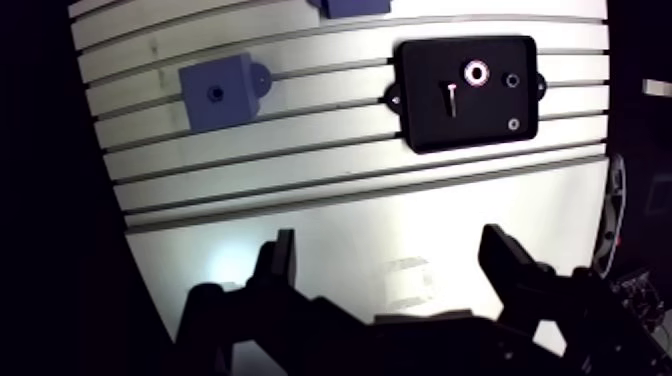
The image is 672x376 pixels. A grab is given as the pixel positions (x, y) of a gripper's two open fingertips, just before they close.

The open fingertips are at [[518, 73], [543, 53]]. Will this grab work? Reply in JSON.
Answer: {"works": true}

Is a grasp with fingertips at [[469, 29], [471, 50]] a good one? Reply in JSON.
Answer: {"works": true}

